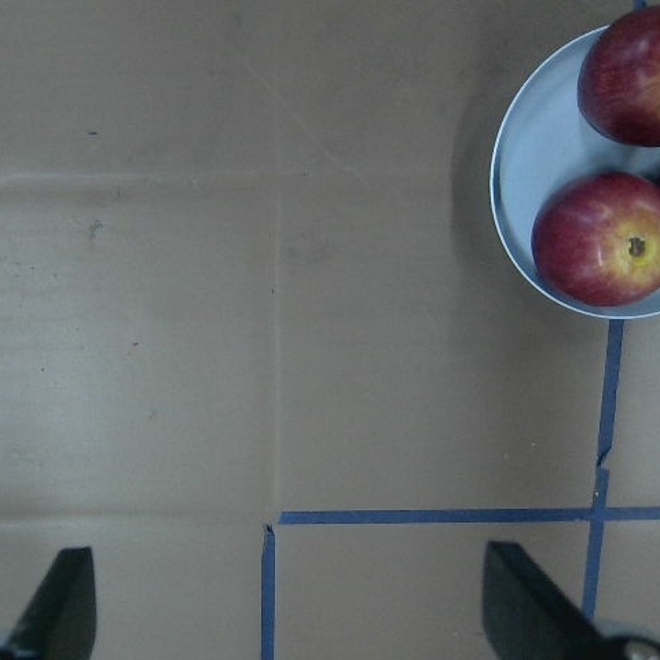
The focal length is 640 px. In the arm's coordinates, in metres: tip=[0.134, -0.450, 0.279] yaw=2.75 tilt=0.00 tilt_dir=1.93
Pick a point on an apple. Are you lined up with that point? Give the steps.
Apple: at (602, 234)
Going straight down, the gripper lands at: (258, 373)
Gap right in the image ≈ 0.193 m
Gap up in the image ≈ 0.086 m
Image right, in the arm's axes = (cos(yaw), sin(yaw)) = (cos(2.75), sin(2.75)) = (-0.924, 0.382)
Image up, in the arm's axes = (-sin(yaw), cos(yaw)) = (-0.382, -0.924)
Move = gap right * image right + gap up * image up = 0.193 * (-0.924, 0.382) + 0.086 * (-0.382, -0.924) = (-0.211, -0.006) m
New position = tip + move = (0.134, -0.450) + (-0.211, -0.006) = (-0.077, -0.456) m
Distance to move = sqrt((-0.211)^2 + (-0.006)^2) = 0.211 m
Lined up (within 0.02 m)? 0.211 >= 0.02, so no
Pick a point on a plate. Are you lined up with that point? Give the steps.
Plate: at (547, 147)
Going straight down, the gripper lands at: (258, 373)
Gap right in the image ≈ 0.188 m
Gap up in the image ≈ 0.144 m
Image right, in the arm's axes = (cos(yaw), sin(yaw)) = (cos(2.75), sin(2.75)) = (-0.924, 0.382)
Image up, in the arm's axes = (-sin(yaw), cos(yaw)) = (-0.382, -0.924)
Move = gap right * image right + gap up * image up = 0.188 * (-0.924, 0.382) + 0.144 * (-0.382, -0.924) = (-0.229, -0.061) m
New position = tip + move = (0.134, -0.450) + (-0.229, -0.061) = (-0.095, -0.511) m
Distance to move = sqrt((-0.229)^2 + (-0.061)^2) = 0.237 m
Lined up (within 0.02 m)? 0.237 >= 0.02, so no
